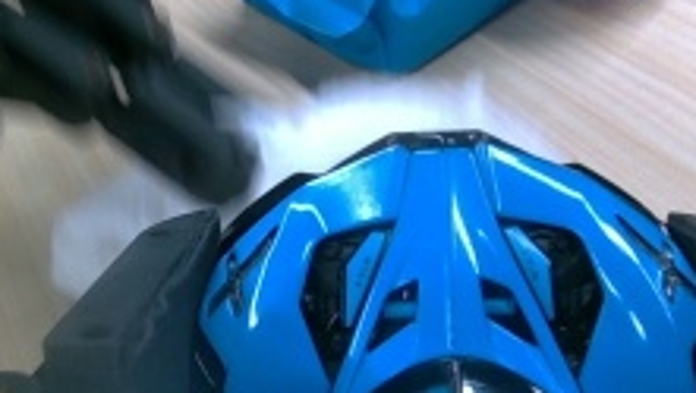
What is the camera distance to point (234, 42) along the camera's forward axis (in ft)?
1.023

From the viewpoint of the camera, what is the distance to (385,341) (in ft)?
0.234

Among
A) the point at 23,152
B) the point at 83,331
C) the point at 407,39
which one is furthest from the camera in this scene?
the point at 23,152

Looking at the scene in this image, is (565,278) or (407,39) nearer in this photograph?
(565,278)

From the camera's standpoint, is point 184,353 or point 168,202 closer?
point 184,353

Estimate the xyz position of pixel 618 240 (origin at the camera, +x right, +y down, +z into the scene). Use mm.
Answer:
(31, 5, 77)

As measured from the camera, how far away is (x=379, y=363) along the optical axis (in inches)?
2.77

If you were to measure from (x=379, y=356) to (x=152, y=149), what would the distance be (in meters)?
0.111

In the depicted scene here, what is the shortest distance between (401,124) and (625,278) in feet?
0.586

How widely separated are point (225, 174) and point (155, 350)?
0.329 ft

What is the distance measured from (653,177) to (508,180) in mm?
145

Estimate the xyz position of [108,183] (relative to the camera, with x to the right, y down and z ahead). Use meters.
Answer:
(-0.092, -0.005, 0.269)

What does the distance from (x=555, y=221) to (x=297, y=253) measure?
3.0 centimetres

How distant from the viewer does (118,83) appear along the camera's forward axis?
15.5cm

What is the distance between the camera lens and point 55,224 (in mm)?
261

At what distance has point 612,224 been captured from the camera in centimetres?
7.8

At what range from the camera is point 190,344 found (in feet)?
0.262

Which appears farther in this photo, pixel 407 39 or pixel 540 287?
pixel 407 39

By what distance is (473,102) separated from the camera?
9.73 inches

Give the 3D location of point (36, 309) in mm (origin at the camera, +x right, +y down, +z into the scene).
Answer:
(-105, 39, 235)

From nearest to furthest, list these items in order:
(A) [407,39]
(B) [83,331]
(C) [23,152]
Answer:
(B) [83,331]
(A) [407,39]
(C) [23,152]

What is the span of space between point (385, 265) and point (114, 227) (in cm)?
19.6

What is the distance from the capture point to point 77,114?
0.152m
